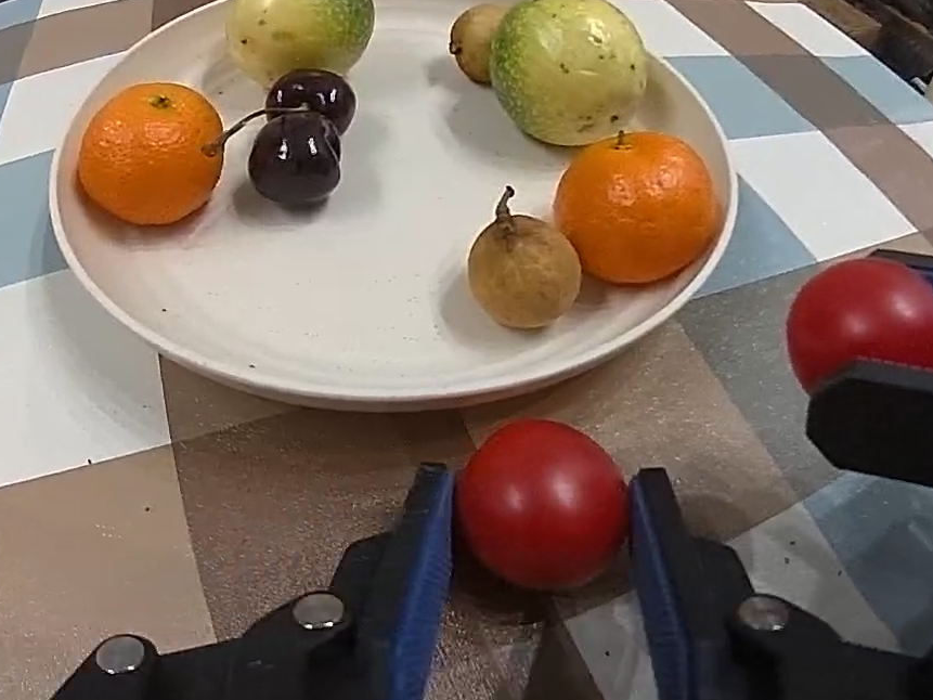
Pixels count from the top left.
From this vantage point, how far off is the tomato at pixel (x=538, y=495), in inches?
4.3 inches.
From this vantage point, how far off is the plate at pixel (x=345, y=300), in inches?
6.3 inches.
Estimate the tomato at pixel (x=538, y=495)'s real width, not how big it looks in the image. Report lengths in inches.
1.2 inches.
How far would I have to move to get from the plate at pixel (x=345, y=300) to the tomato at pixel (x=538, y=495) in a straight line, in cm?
7.8 centimeters.
